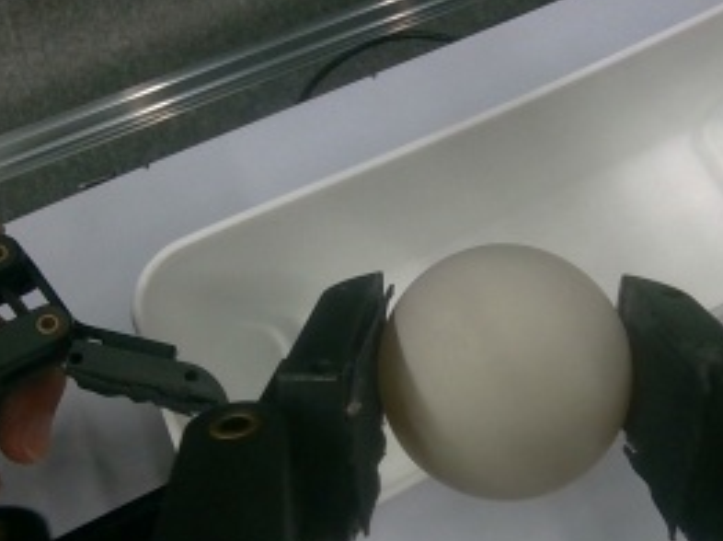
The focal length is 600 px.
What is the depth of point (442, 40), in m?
1.180
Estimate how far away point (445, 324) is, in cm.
8.9
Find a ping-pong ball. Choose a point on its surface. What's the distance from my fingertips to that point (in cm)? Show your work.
Where the fingertips would meet: pixel (488, 327), depth ≈ 11.2 cm
Ping-pong ball: pixel (503, 368), depth ≈ 8.5 cm
Ahead = object depth - fingertip depth = 8.5 - 11.2 = -2.7 cm
Right of the fingertips ≈ 0.0 cm
Down from the fingertips ≈ 0.4 cm
Straight-line distance = √(ahead² + right² + down²) = √((-2.7)² + 0.0² + 0.4²) = 2.7 cm
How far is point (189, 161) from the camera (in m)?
0.306
